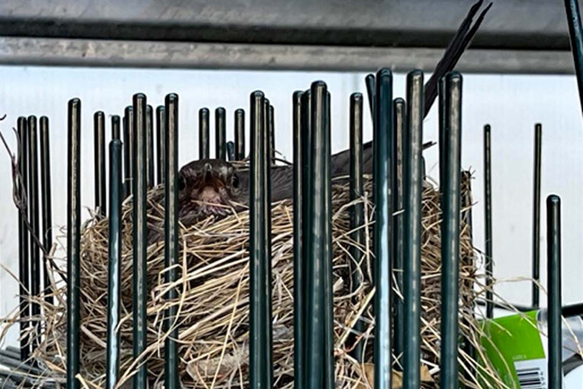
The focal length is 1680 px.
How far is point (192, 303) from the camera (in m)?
0.642
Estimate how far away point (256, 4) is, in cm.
100.6
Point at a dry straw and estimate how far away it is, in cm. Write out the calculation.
Location: (230, 318)
Edge pixels: (23, 341), (480, 290)
Apparent span = sqrt((480 - 23)**2 + (341 - 290)**2) = 460 px
Physical span ~ 17.8 cm
Distance = focal length * physical span / apparent span = 1680 * 17.8 / 460 = 65.0 cm
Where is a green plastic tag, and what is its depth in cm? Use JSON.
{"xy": [514, 359], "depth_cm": 69.2}
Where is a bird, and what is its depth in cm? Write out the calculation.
Location: (234, 181)
Edge pixels: (179, 216), (491, 4)
Apparent span = sqrt((491 - 179)**2 + (216 - 4)**2) = 377 px
Physical span ~ 17.3 cm
Distance = focal length * physical span / apparent span = 1680 * 17.3 / 377 = 77.1 cm
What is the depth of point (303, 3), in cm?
101.4
